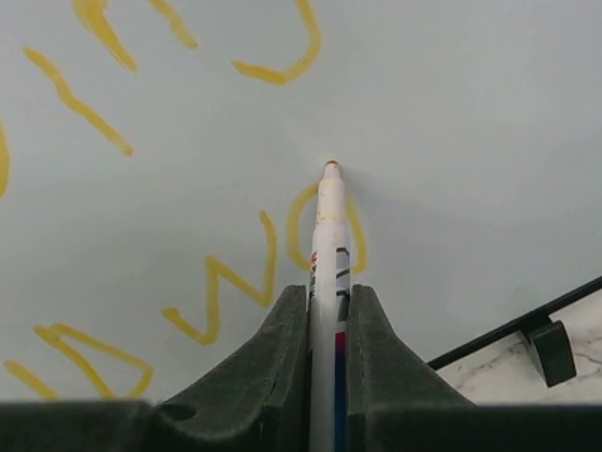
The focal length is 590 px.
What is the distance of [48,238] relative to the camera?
7.33 inches

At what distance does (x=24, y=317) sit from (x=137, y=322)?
0.035 metres

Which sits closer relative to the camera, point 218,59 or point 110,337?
point 218,59

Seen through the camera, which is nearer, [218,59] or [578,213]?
[218,59]

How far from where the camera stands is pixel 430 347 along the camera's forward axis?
229 mm

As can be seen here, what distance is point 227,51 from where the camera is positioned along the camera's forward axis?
6.35 inches

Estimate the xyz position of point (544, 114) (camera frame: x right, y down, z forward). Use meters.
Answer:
(0.077, -0.035, 0.180)

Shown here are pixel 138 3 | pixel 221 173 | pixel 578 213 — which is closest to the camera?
pixel 138 3

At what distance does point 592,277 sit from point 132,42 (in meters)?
0.183

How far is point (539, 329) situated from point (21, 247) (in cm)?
17.8

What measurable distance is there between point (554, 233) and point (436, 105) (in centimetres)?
7.2

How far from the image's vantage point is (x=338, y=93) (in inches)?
6.70

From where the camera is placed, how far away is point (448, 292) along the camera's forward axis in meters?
0.215

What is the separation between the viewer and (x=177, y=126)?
171 millimetres

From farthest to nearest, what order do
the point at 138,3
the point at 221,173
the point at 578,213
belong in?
the point at 578,213, the point at 221,173, the point at 138,3

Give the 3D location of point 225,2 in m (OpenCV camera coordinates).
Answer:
(-0.019, -0.058, 0.154)

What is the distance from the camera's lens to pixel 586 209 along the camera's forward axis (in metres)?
0.202

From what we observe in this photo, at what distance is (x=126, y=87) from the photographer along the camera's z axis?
0.538 ft

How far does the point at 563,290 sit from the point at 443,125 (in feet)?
0.305

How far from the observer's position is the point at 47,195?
0.587 ft

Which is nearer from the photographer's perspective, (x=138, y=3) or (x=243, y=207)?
(x=138, y=3)

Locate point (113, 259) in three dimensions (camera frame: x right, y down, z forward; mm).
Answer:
(-59, 10, 193)

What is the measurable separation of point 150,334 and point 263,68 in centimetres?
10.2
